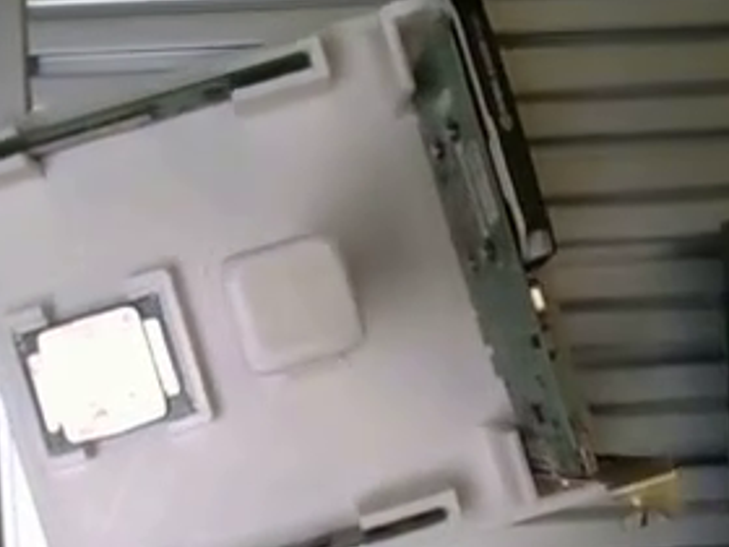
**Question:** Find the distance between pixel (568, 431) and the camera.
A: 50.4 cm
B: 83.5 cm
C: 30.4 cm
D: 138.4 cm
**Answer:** C

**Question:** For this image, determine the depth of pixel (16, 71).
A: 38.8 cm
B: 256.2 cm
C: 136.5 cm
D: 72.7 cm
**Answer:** A

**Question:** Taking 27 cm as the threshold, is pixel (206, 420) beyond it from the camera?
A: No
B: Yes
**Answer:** B

